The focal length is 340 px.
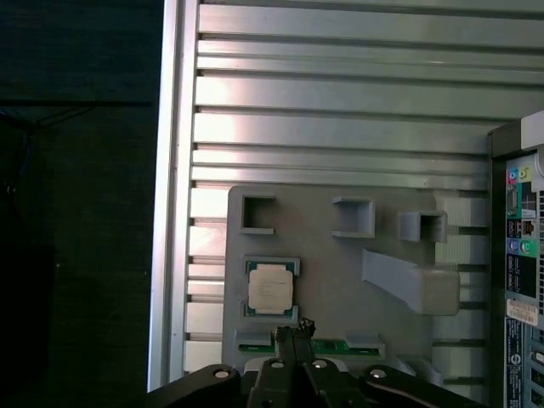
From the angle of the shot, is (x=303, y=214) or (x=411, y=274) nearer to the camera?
(x=411, y=274)

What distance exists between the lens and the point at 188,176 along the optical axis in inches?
13.96

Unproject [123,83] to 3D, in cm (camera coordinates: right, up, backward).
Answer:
(-53.2, 45.1, -120.8)

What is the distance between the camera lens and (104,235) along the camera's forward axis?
1182mm

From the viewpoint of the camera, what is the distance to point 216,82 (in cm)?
35.9

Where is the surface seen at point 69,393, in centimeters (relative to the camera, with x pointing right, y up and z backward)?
(-70.3, -64.7, -116.1)

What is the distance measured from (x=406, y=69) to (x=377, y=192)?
0.452 feet

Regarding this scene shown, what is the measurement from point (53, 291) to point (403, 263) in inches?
50.74

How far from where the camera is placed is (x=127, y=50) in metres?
1.213

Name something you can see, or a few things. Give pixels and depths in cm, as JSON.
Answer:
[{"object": "cpu", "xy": [271, 286], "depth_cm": 33.0}]

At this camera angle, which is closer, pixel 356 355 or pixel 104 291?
pixel 356 355

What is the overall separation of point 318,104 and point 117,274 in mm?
1063

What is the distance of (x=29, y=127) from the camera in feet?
3.532

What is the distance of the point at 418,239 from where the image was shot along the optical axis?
31.0 centimetres

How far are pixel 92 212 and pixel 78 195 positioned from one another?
0.250 feet

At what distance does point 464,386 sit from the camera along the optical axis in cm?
35.1

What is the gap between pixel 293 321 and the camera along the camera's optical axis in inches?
13.07

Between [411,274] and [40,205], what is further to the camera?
[40,205]
